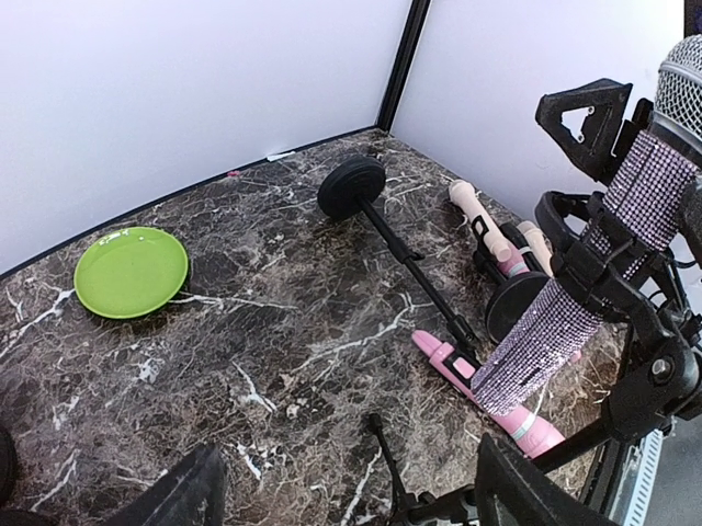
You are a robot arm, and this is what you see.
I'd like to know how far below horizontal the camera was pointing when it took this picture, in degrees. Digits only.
44
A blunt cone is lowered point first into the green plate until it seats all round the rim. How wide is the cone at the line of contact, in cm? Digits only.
13.4
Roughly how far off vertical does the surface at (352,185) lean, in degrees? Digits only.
2
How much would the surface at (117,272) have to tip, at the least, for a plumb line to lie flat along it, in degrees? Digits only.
83
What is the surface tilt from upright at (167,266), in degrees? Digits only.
75
